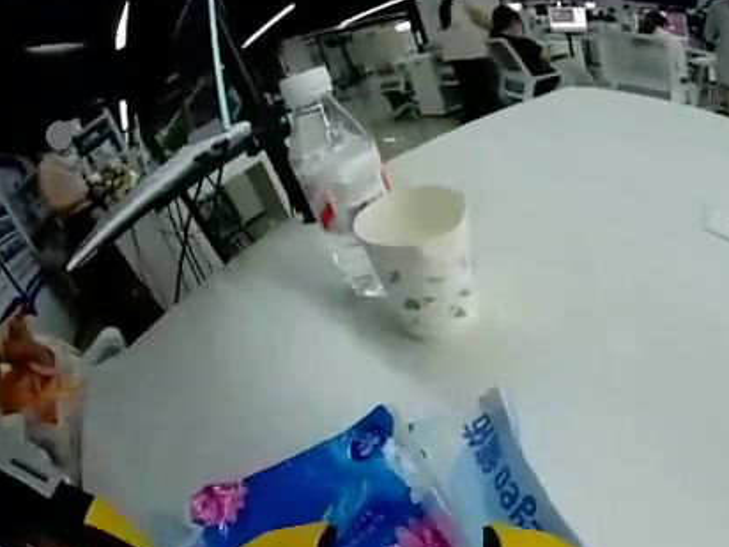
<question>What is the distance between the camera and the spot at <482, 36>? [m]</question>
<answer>2.307 m</answer>
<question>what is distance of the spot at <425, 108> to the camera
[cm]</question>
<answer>360.6 cm</answer>
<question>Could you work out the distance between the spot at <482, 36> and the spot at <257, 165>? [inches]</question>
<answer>75.6 in</answer>
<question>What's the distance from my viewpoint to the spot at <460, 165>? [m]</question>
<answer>0.469 m</answer>
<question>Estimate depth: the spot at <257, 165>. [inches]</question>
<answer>70.6 in</answer>
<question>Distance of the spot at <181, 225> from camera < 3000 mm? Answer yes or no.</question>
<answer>yes</answer>
